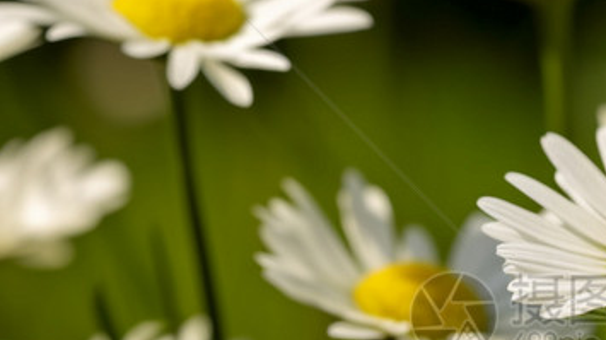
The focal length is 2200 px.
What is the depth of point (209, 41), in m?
0.274
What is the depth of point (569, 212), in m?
0.243
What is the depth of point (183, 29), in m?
0.272
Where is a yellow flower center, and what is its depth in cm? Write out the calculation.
Position in the image: (424, 299)
Endpoints: (357, 284), (489, 316)
Apparent size = √((489 - 357)² + (316 - 284)²) = 136 px
Real size ≈ 1.6 cm
Distance = focal length × real size / apparent size = 2200 × 1.6 / 136 = 25.9 cm
